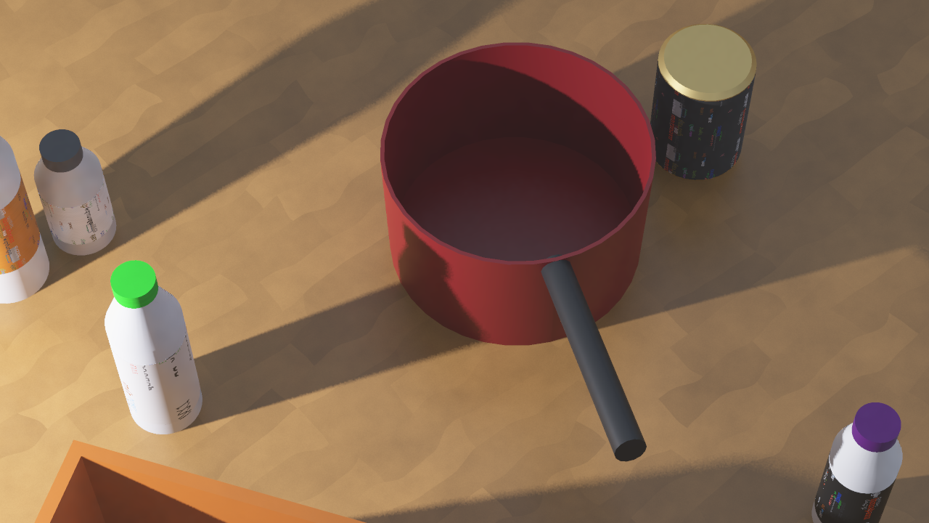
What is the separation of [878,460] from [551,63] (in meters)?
0.403

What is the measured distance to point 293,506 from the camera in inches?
48.07

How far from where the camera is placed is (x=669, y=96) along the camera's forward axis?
1.491 meters

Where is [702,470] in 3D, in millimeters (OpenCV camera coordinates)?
(171, 150, 1423)

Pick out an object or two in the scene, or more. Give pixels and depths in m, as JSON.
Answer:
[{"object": "can", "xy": [702, 100], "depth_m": 1.473}]

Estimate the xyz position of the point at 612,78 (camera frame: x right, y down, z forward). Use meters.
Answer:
(0.110, -0.136, 1.473)

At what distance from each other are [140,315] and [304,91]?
0.346 meters

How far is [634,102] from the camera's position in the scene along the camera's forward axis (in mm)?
1461

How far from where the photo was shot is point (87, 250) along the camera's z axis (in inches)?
59.96

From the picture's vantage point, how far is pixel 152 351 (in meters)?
1.345

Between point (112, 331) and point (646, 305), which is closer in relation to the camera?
point (112, 331)

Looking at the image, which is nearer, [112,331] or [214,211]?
[112,331]

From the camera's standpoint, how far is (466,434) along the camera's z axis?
56.70 inches

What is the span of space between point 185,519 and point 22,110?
47.3cm

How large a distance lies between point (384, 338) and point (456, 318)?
0.058 metres

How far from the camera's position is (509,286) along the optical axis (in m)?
1.408

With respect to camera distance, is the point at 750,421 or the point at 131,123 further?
the point at 131,123

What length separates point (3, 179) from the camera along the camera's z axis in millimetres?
1394
